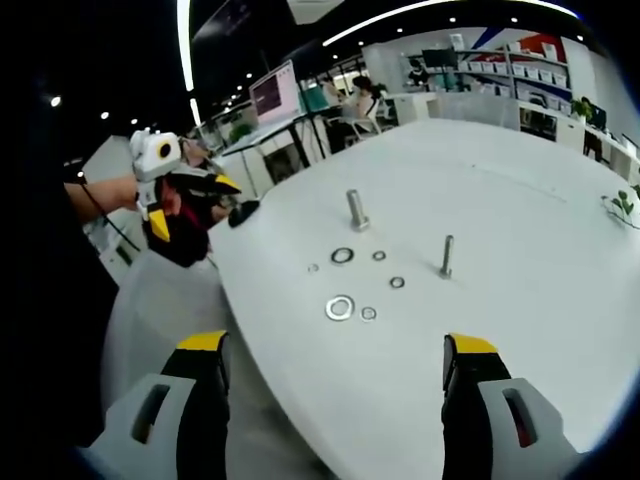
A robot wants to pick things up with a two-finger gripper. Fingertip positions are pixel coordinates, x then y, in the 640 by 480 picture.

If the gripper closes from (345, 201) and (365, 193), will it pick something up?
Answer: No

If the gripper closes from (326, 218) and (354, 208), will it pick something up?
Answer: No

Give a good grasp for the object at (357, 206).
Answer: [[345, 213], [367, 203]]

